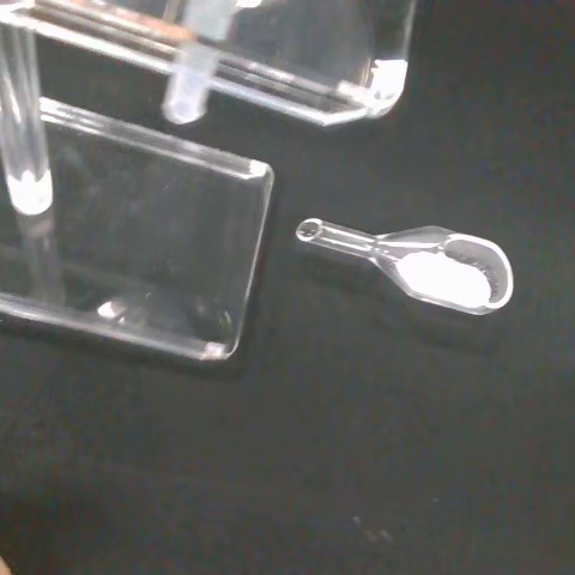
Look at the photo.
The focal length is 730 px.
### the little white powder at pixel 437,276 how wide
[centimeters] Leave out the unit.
2.0

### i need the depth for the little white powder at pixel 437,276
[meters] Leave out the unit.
0.349

